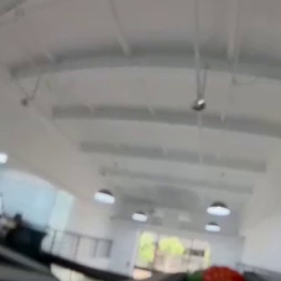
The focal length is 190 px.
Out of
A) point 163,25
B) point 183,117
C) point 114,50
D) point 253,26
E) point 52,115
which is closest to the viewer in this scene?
point 253,26

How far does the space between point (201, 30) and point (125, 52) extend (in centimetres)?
117.0

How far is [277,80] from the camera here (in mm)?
2120

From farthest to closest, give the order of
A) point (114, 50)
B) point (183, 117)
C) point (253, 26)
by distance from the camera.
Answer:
point (183, 117), point (114, 50), point (253, 26)

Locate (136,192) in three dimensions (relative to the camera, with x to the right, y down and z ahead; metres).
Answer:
(-0.190, 1.875, 6.854)

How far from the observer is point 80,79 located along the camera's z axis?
13.232 ft

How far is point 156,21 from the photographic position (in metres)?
2.492

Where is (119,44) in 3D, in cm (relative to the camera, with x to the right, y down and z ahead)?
(-38.8, -150.5, 302.1)

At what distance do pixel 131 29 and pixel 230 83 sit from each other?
172.3 centimetres

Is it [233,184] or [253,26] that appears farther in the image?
[233,184]

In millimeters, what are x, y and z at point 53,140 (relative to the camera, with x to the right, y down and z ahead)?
(-2601, -60, 5888)

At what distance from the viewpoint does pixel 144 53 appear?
3015 millimetres

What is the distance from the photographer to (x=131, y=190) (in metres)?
6.952

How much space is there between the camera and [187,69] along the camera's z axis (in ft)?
8.751

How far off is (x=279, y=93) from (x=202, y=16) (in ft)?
5.625

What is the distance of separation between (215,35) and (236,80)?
0.698m

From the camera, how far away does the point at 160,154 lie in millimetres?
5434

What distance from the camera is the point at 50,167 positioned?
5.811 m

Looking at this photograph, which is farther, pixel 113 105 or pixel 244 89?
pixel 113 105

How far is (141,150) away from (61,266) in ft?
15.354

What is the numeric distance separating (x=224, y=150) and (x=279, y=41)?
9.877 ft

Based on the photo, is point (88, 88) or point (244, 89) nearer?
point (244, 89)

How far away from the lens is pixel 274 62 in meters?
2.170
